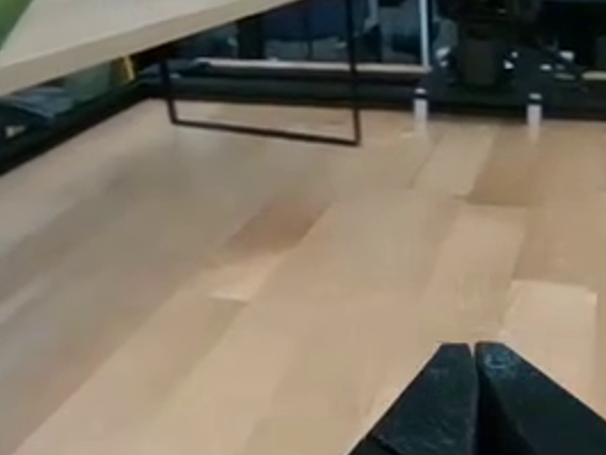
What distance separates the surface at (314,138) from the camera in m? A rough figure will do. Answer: 0.66
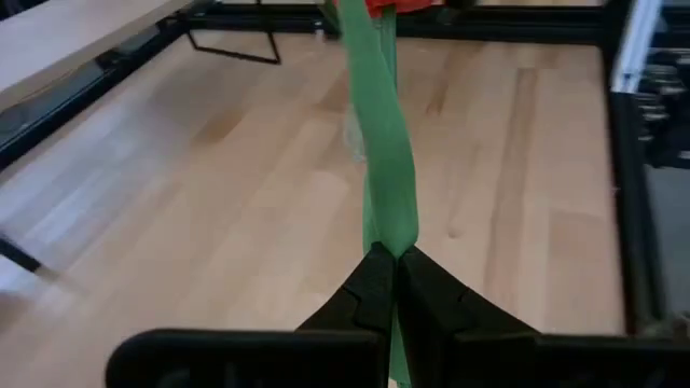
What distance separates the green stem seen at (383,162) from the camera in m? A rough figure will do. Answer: 0.11
